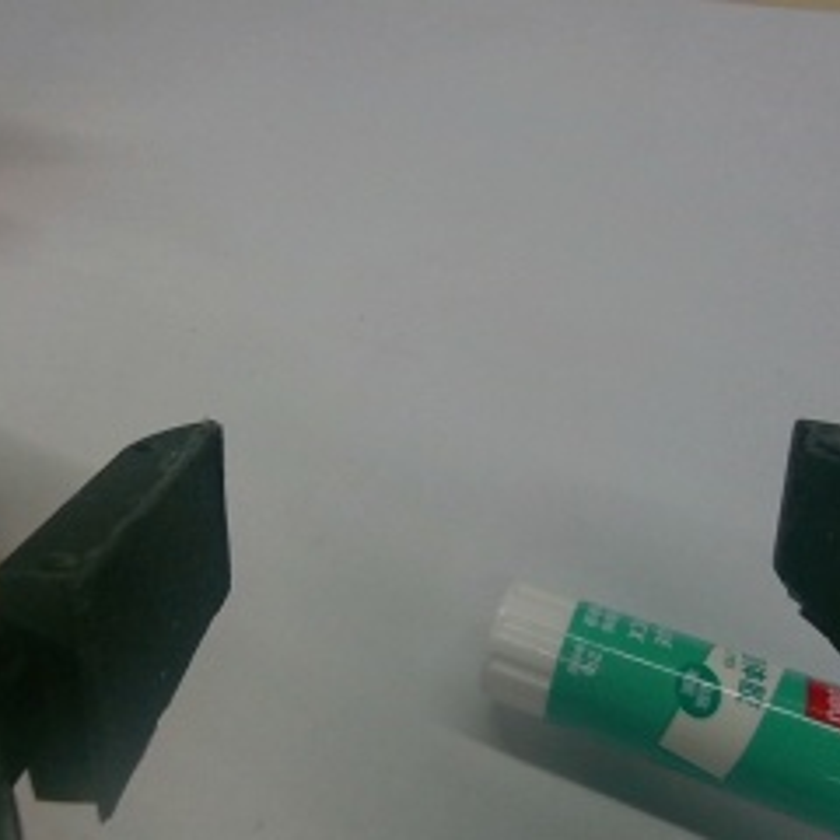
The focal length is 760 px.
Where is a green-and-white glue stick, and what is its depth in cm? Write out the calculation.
Position in the image: (740, 722)
Opposite edges: (752, 794), (799, 674)
Size in the image = √((799 - 752)² + (794 - 674)²) = 129 px
Real size ≈ 2.3 cm
Distance = focal length × real size / size in the image = 760 × 2.3 / 129 = 13.6 cm
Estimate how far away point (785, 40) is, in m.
0.311
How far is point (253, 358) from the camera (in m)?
0.235
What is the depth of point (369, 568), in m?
0.187
